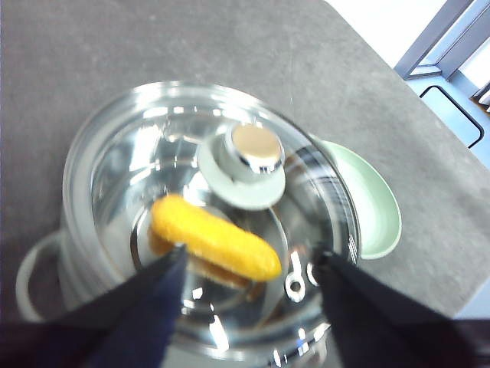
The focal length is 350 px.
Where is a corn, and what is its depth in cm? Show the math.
Position in the image: (211, 238)
Opposite edges: (152, 207), (279, 273)
Apparent size = √((279 − 152)² + (273 − 207)²) = 143 px
Physical size ≈ 13.3 cm
Distance from the camera = focal length × physical size ÷ apparent size = 350 × 13.3 ÷ 143 = 32.6 cm
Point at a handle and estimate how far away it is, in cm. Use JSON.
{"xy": [47, 248], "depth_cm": 22.6}
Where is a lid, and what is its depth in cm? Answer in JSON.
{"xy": [148, 147], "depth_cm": 31.9}
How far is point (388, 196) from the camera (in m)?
0.550
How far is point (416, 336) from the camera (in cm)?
6.7
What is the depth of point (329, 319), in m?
0.115
